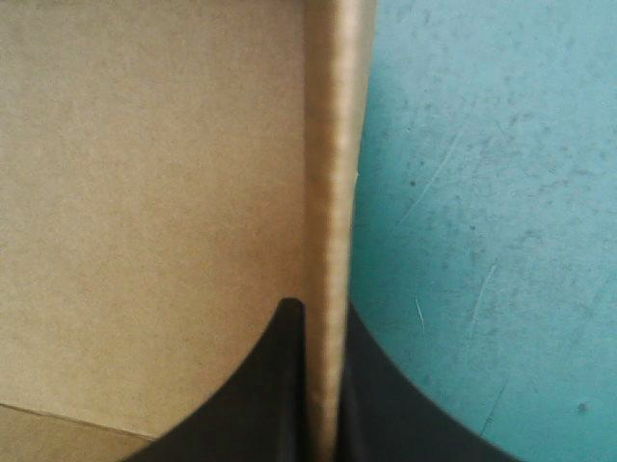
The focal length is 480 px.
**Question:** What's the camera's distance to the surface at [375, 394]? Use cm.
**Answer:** 7.7 centimeters.

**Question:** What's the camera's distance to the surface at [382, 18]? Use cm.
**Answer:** 20.8 centimeters.

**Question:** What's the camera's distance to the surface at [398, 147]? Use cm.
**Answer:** 20.9 centimeters.

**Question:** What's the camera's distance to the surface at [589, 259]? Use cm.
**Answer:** 19.6 centimeters.

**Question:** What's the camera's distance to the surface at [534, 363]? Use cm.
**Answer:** 20.2 centimeters.

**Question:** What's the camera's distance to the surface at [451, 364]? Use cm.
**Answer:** 20.8 centimeters.

